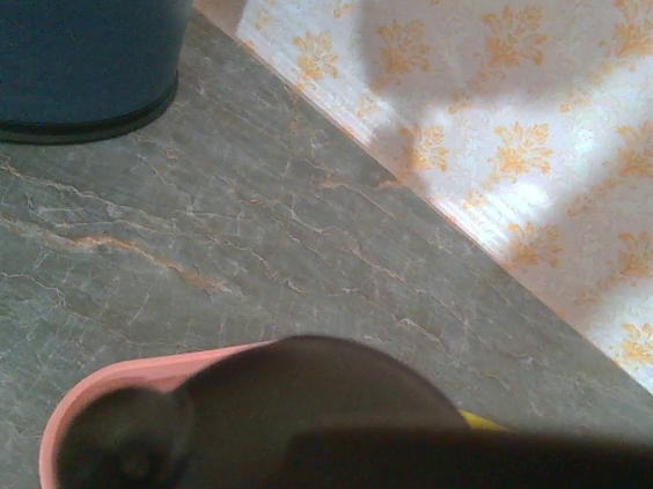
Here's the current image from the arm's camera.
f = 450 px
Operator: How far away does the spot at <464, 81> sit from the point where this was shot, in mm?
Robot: Roughly 395 mm.
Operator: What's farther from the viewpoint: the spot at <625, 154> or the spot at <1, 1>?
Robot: The spot at <625, 154>.
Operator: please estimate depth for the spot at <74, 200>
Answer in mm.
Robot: Roughly 273 mm.
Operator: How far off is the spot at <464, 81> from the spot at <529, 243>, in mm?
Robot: Roughly 165 mm.
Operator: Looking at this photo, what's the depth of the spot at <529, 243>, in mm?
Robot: Roughly 431 mm.
